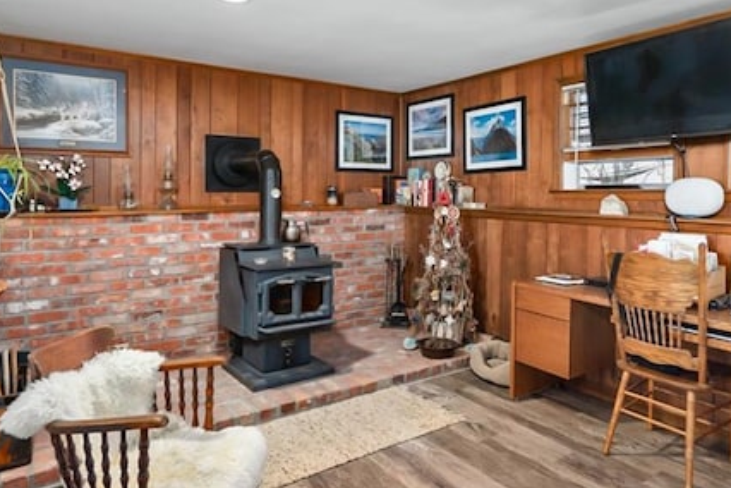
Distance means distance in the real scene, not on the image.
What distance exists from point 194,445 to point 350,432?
119cm

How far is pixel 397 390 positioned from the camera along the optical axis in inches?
142

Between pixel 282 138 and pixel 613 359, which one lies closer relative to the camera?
pixel 613 359

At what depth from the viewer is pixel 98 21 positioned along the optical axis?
3045mm

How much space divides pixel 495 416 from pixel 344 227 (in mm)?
2176

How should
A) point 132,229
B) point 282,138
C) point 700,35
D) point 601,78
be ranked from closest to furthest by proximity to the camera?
point 700,35 → point 601,78 → point 132,229 → point 282,138

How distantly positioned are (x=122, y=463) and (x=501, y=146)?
3.48 meters

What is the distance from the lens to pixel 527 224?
394cm

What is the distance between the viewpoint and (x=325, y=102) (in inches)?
187

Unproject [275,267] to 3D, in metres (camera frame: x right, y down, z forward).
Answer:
(-0.59, 0.14, 3.51)

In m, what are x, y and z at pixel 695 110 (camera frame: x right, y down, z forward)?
(1.77, -0.72, 2.76)

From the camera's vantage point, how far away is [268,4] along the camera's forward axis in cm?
275

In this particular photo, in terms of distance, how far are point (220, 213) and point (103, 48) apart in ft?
4.62

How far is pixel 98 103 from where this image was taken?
3.72 meters

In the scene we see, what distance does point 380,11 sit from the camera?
2851 millimetres

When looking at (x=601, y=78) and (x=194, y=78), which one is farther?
(x=194, y=78)

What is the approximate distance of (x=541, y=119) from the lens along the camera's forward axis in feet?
12.7

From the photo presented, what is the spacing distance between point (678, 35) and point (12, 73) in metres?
4.04

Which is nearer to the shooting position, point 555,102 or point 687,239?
point 687,239

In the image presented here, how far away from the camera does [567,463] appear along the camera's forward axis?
272 centimetres

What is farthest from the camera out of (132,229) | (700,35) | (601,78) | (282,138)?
(282,138)

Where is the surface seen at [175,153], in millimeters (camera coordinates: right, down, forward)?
(-1451, -700, 4062)

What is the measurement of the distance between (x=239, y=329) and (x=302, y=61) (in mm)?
2019
